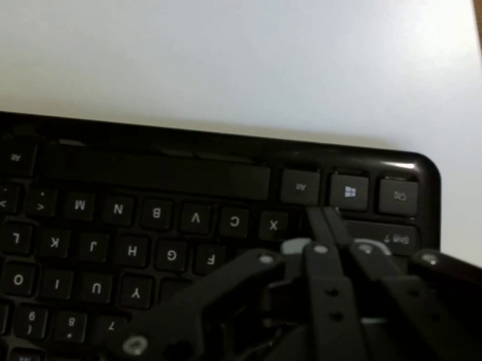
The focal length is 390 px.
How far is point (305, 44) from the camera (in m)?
0.210
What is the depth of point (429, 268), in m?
0.116
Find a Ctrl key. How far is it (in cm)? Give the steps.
Location: (397, 196)
Endpoints: (378, 195), (417, 199)
Size in pixels = √((417 - 378)² + (199 - 195)²) = 39 px
True size ≈ 1.9 cm
Distance = focal length · true size / size in pixels = 390 · 1.9 / 39 = 19.0 cm
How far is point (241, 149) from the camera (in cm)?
19.4
